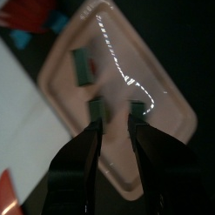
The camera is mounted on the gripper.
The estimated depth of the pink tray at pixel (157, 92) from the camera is 20.5cm.
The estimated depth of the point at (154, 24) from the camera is 19.8cm.
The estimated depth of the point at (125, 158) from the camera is 21.7cm.
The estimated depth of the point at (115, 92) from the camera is 21.0cm.
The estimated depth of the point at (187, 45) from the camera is 19.7cm.
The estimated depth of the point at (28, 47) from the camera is 21.4cm.
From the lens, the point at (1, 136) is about 23.0cm away.
